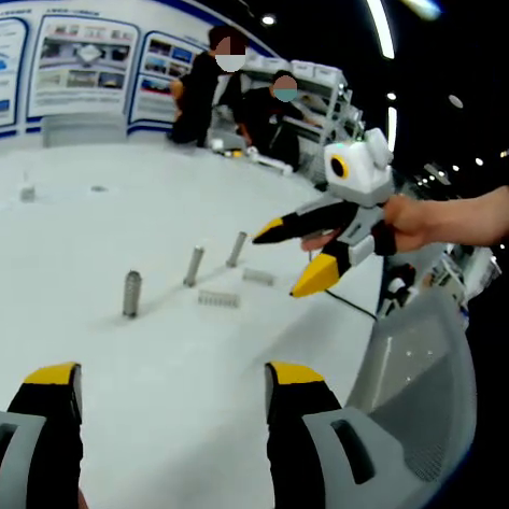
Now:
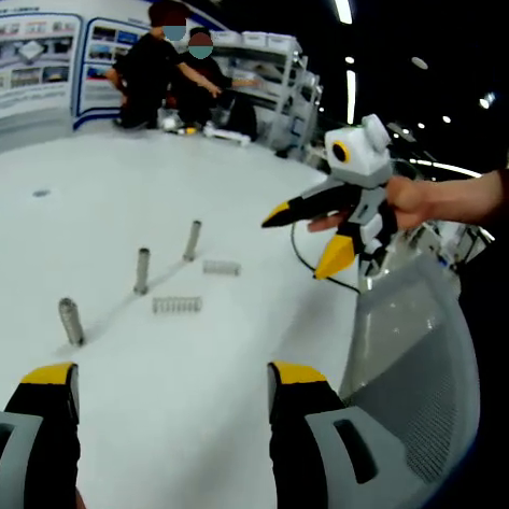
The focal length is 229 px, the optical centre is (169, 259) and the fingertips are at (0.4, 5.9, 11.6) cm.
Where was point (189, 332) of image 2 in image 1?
[227, 325]
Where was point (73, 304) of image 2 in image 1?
[140, 277]
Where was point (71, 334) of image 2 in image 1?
[128, 305]
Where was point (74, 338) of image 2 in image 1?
[129, 310]
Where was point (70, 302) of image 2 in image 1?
[138, 275]
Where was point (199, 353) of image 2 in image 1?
[234, 341]
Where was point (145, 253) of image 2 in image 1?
[199, 252]
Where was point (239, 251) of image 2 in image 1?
[274, 265]
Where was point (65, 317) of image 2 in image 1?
[129, 286]
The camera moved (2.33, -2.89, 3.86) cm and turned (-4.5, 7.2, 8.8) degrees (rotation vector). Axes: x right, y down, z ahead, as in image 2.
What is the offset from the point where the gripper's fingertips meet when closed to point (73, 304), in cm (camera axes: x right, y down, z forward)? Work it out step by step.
Match in image 1: (140, 277)
Lens distortion: too large to triangulate
Depth ~ 16.5 cm
Right of the camera ~ -7.5 cm
Down from the camera ~ 3.5 cm
Offset = (right, down, depth) - fingertips = (-7.5, 3.5, 16.5) - (0.4, 5.9, 11.6) = (-7.9, -2.4, 4.9) cm
Between the fingers? no
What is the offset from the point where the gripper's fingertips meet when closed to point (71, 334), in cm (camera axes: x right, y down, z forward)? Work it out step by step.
Match in image 1: (128, 305)
Lens distortion: too large to triangulate
Depth ~ 18.0 cm
Right of the camera ~ -8.6 cm
Down from the camera ~ 6.6 cm
Offset = (right, down, depth) - fingertips = (-8.6, 6.6, 18.0) - (0.4, 5.9, 11.6) = (-9.0, 0.7, 6.4) cm
Between the fingers? no
